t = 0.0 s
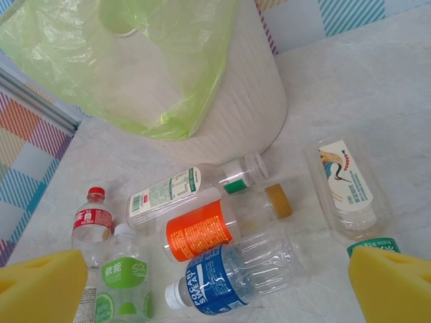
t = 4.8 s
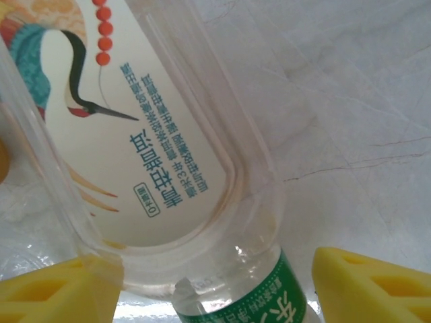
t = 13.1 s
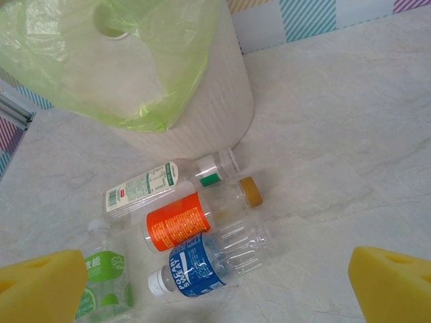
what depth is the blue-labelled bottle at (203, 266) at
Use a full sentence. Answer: Relative to the camera, the blue-labelled bottle at (203, 266) sits at a depth of 29.1 centimeters.
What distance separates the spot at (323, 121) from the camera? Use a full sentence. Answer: The distance from the camera to the spot at (323, 121) is 38.7 centimeters.
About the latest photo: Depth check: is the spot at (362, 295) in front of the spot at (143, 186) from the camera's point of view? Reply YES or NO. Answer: YES
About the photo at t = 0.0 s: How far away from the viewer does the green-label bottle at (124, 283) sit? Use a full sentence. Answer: Judging by eye, the green-label bottle at (124, 283) is 33.4 centimeters from the camera.
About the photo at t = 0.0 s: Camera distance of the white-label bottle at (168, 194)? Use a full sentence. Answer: The estimated depth of the white-label bottle at (168, 194) from the camera is 35.6 centimeters.
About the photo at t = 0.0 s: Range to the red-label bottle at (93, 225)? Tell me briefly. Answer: The depth of the red-label bottle at (93, 225) is 43.4 centimeters.
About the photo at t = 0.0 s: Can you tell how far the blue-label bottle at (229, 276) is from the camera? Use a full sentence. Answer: The scene depth at the blue-label bottle at (229, 276) is 26.2 centimeters.
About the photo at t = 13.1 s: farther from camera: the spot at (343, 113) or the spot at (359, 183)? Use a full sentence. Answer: Between the spot at (343, 113) and the spot at (359, 183), the one lying at greater depth is the spot at (343, 113).
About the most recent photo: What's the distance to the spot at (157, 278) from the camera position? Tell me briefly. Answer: The scene depth at the spot at (157, 278) is 31.7 centimeters.
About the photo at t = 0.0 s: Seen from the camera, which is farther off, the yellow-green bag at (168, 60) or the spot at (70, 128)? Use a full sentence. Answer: As for the yellow-green bag at (168, 60) and the spot at (70, 128), the farther away is the spot at (70, 128).
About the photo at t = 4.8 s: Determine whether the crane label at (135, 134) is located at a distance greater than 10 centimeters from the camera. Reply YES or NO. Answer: NO
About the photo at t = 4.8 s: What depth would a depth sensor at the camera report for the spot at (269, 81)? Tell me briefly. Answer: The spot at (269, 81) is at a depth of 11.1 centimeters.
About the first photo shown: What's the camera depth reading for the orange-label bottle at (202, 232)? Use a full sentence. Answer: Along the camera's viewing axis, the orange-label bottle at (202, 232) is 30.6 centimeters out.
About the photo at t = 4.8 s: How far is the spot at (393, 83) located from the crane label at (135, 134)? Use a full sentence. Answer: The distance of the spot at (393, 83) from the crane label at (135, 134) is about 10.7 centimeters.
